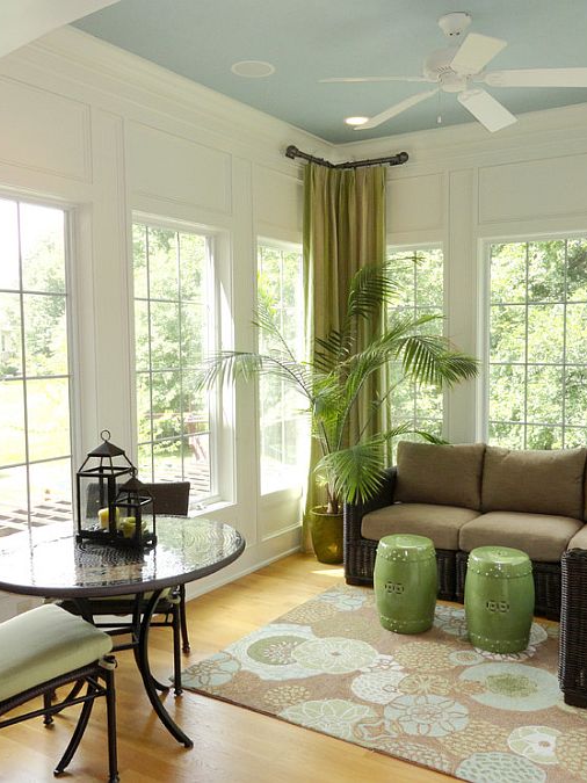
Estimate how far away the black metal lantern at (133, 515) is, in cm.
276.8
